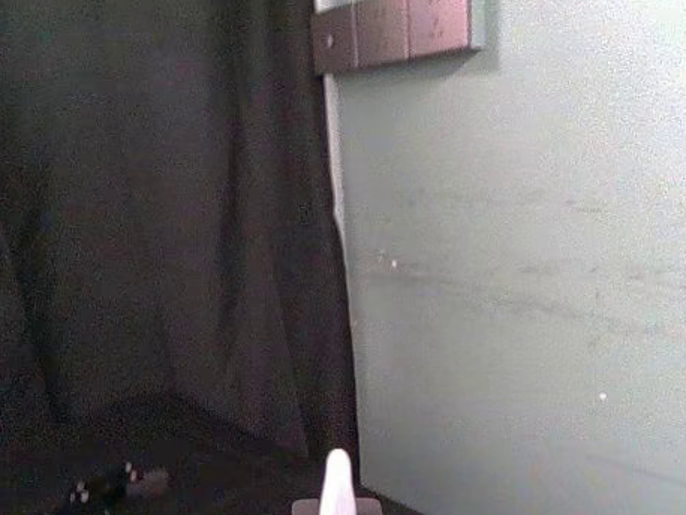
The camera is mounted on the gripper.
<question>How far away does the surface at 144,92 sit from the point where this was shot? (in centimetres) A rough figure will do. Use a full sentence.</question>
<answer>The surface at 144,92 sits 85 cm from the camera.</answer>
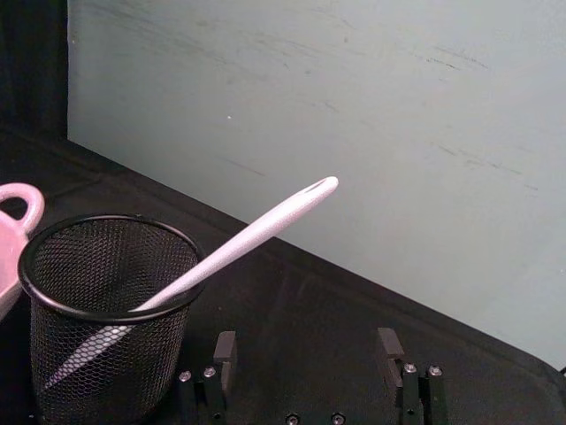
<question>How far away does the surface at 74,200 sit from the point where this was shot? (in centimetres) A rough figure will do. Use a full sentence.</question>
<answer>The surface at 74,200 sits 39 cm from the camera.</answer>
